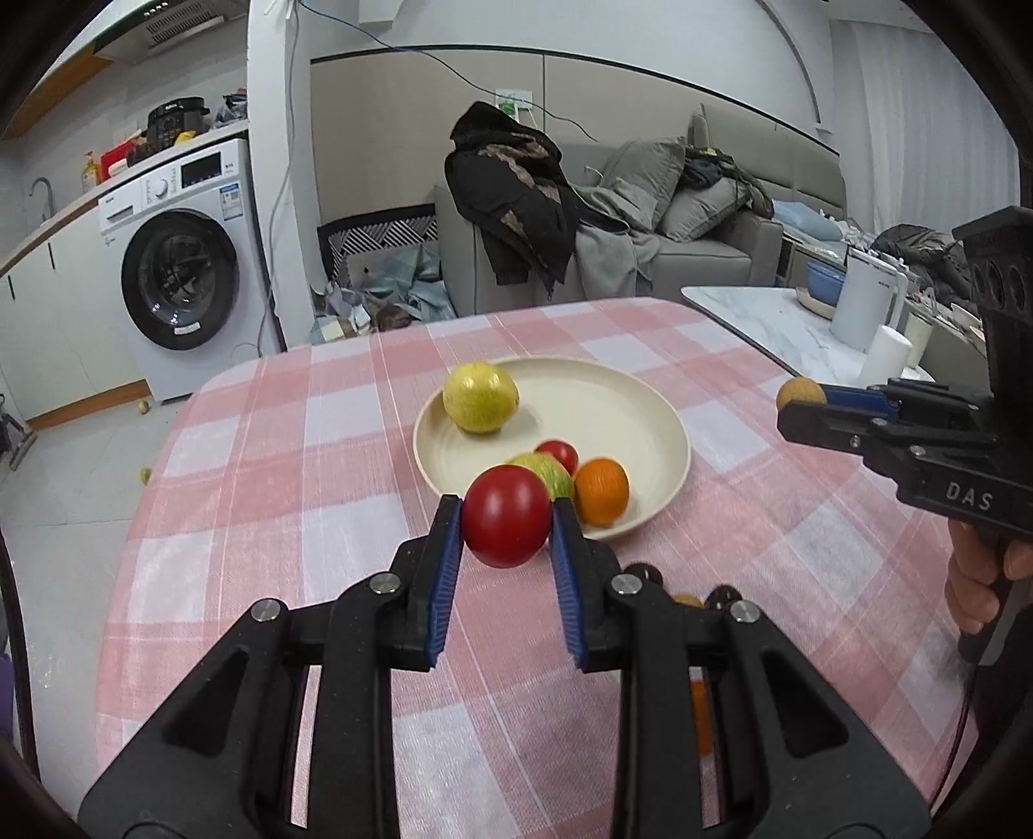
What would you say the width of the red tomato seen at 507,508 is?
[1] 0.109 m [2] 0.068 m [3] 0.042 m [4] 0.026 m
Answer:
[4] 0.026 m
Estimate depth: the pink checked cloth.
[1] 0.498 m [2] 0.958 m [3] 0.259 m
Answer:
[3] 0.259 m
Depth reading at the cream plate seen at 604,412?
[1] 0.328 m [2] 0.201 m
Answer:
[1] 0.328 m
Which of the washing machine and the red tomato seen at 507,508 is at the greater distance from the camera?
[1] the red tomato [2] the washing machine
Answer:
[2] the washing machine
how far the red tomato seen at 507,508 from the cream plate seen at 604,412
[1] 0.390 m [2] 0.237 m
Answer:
[2] 0.237 m
